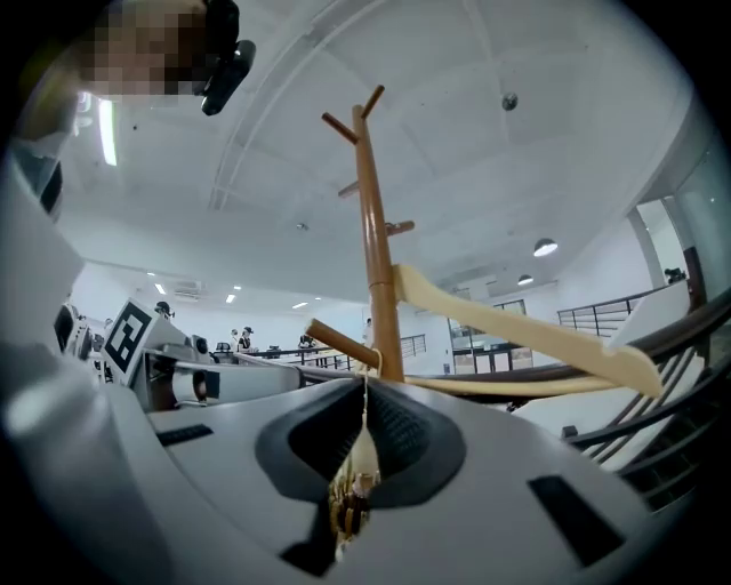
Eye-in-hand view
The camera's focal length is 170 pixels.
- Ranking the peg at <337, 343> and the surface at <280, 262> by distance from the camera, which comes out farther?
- the surface at <280, 262>
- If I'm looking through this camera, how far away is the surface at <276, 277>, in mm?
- about 3023 millimetres
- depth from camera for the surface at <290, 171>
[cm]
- about 213.8 centimetres
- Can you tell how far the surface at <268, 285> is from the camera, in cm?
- about 291.8 centimetres
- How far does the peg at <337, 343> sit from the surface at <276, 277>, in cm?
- about 334.8 centimetres
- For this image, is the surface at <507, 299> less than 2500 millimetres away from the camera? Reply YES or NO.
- NO
